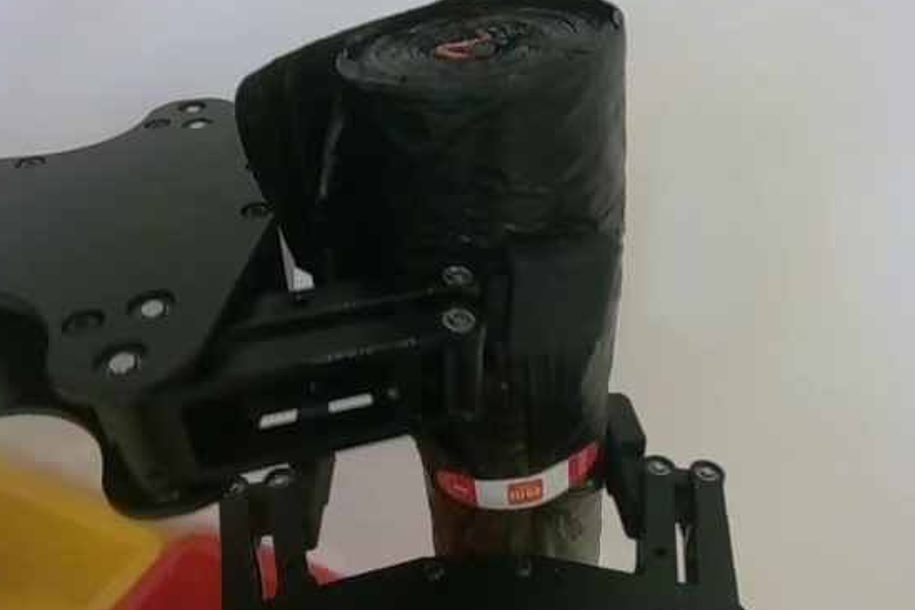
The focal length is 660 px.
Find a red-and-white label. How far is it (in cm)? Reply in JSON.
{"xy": [515, 489], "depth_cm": 13.5}
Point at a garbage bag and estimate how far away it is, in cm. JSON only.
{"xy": [484, 209], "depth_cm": 9.4}
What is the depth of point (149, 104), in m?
0.28
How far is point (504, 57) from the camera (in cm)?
9.1
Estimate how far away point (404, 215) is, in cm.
9.8
